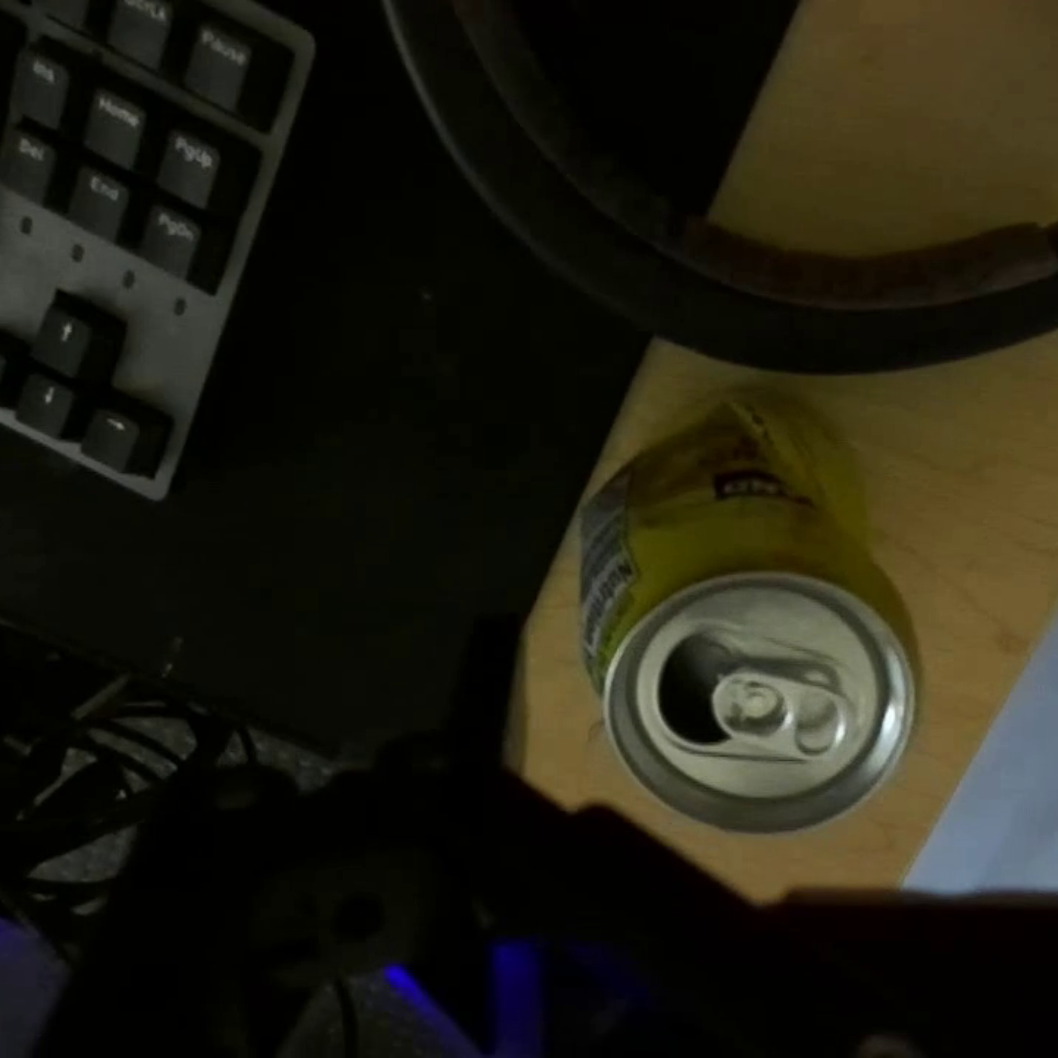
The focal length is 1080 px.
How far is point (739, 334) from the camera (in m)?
0.238
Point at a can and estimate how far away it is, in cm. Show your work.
Location: (745, 626)
Edges: (589, 675), (884, 573)
Size in the image = sqrt((884 - 589)**2 + (675 - 573)**2) = 312 px
Physical size ~ 5.6 cm
Depth = focal length * physical size / size in the image = 1080 * 5.6 / 312 = 19.4 cm
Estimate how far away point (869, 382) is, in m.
0.291
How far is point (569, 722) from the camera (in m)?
0.333
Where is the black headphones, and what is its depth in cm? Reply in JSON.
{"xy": [783, 310], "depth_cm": 23.6}
